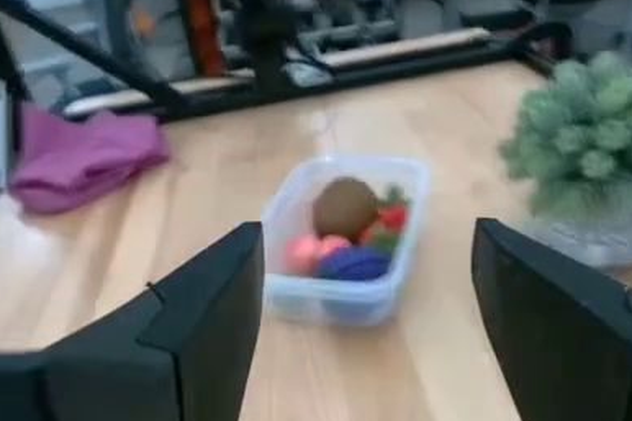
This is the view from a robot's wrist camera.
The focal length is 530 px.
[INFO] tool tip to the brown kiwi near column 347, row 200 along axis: 30.2 cm.
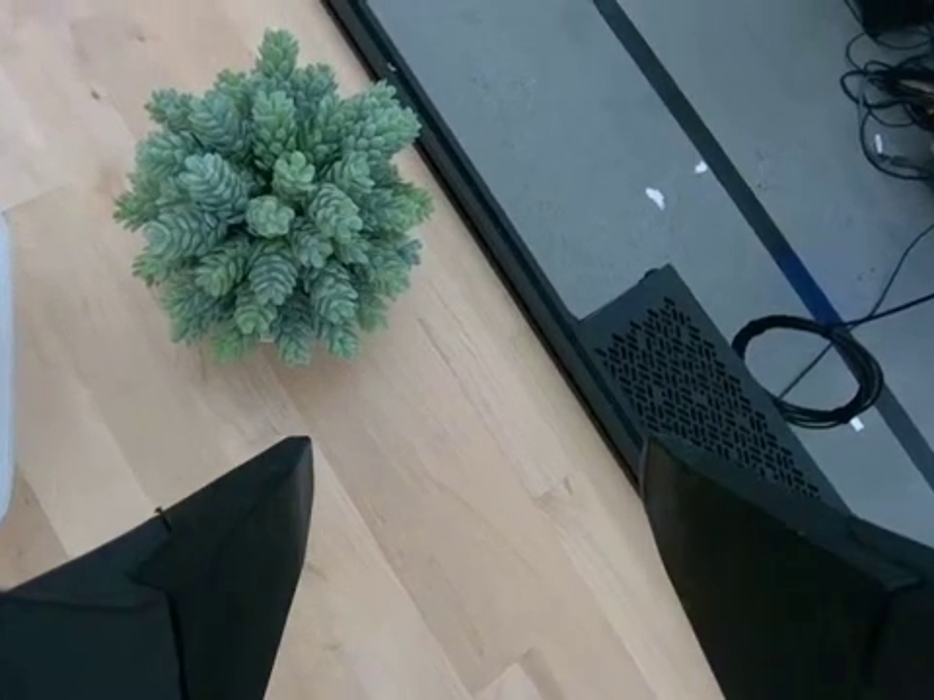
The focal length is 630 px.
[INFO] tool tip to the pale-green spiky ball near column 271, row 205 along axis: 16.5 cm.
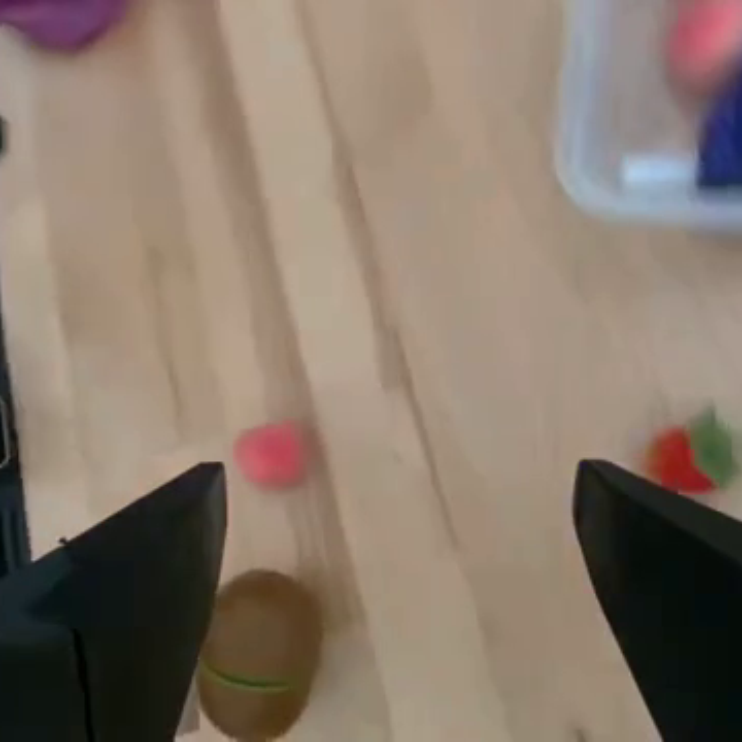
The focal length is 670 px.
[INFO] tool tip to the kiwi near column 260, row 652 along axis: 10.8 cm.
